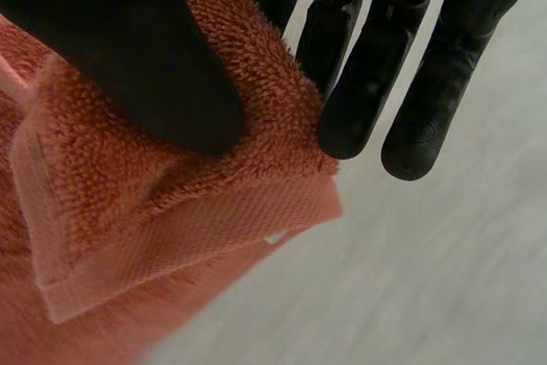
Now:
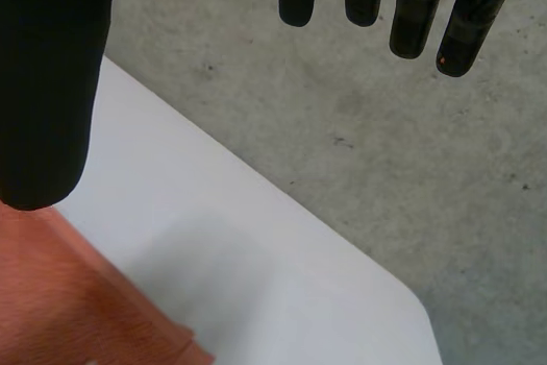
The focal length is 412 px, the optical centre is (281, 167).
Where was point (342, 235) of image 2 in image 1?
out of view
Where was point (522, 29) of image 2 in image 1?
[460, 342]
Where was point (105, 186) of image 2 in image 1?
out of view
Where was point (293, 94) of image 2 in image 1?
out of view
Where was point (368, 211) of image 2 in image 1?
out of view
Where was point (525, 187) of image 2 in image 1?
out of view
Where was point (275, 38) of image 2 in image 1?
[226, 325]
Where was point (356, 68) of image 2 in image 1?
[304, 364]
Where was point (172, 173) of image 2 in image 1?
out of view
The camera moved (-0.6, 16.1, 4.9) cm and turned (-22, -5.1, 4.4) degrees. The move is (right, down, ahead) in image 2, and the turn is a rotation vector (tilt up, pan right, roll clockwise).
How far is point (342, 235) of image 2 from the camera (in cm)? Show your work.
Match in image 1: out of view, so can't triangulate
Estimated depth ≈ 58.7 cm
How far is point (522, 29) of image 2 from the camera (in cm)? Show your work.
Match in image 1: (460, 342)
Lens distortion: small
With the camera's turn undone = (460, 342) rotated by (22, 5.1, -4.4) degrees = (497, 163)
Shift in y = 163 - 29 = 134 px
Pixels from centre = 163 - 167 = -4 px
Depth = (focal length * move down - pixels from centre * move ahead) / shift = (412 * 16.1 - (-4) * 4.9) / 134 = (6633.2 - (-19.6)) / 134 = 6652.8 / 134 = 49.6 cm
